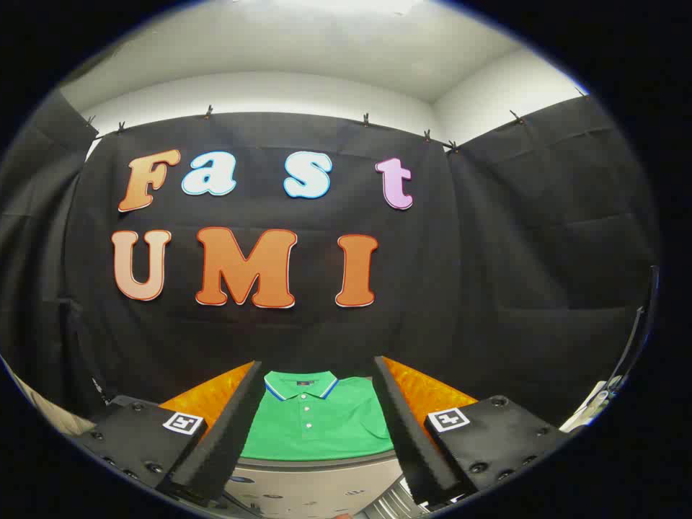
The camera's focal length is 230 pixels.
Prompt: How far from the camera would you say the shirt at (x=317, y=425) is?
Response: 33 cm

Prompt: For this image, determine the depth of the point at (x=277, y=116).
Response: 86 cm

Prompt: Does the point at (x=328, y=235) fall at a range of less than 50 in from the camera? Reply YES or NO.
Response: YES

